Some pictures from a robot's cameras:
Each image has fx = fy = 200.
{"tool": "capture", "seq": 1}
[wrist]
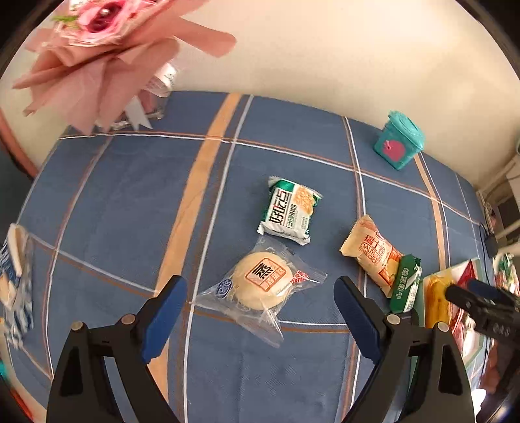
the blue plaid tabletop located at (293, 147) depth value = 28.6 cm.
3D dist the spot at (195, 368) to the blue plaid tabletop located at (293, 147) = 31.7 cm.
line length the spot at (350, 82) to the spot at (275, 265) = 39.8 cm.
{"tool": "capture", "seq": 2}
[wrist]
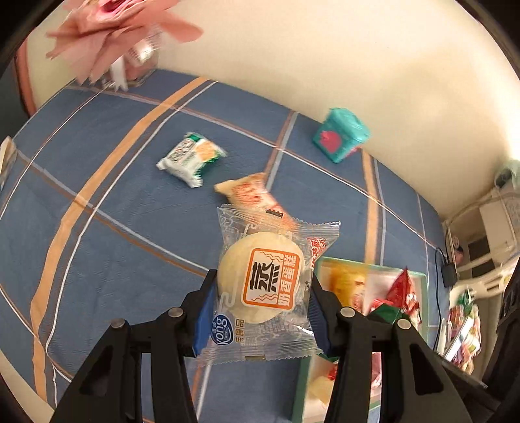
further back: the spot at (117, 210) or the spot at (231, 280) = The spot at (117, 210).
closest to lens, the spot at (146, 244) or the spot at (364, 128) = The spot at (146, 244).
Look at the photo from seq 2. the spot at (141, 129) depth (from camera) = 25.7 cm.
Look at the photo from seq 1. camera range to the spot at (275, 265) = 17.0 cm.
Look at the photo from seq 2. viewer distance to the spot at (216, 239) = 23.1 cm.
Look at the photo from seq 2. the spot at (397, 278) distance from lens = 25.7 cm.
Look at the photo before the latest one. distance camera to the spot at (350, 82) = 30.8 cm.
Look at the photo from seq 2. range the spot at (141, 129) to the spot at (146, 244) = 19.5 cm.
